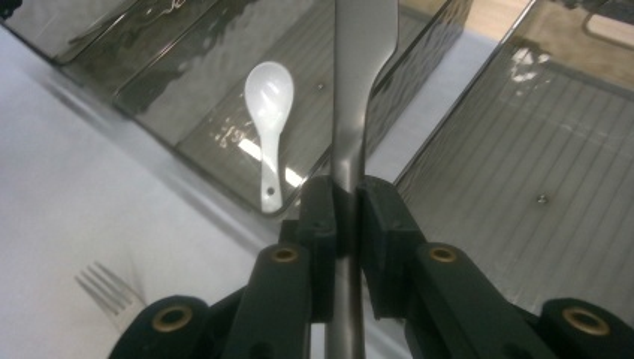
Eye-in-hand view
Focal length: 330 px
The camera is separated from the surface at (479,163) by 24.9 cm.
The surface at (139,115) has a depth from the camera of 24.1 cm.
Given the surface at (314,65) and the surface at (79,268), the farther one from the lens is the surface at (314,65).
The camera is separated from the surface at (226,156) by 28.0 cm.
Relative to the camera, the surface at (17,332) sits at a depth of 24.0 cm.
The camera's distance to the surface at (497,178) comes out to 24.3 cm.
